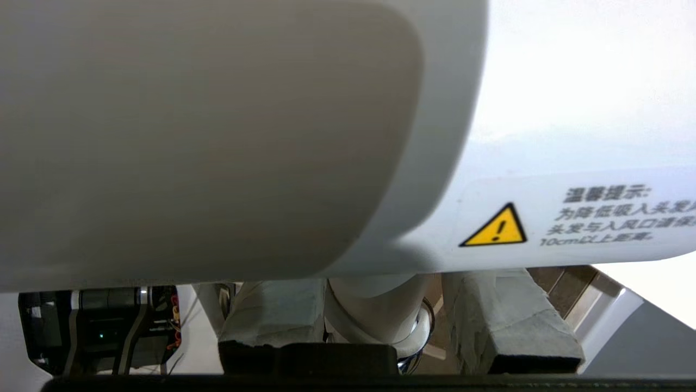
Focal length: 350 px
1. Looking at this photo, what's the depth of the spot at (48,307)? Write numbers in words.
Seventy-four centimetres
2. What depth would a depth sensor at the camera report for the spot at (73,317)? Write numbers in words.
Seventy-five centimetres
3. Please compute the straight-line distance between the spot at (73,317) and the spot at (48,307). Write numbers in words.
Five centimetres
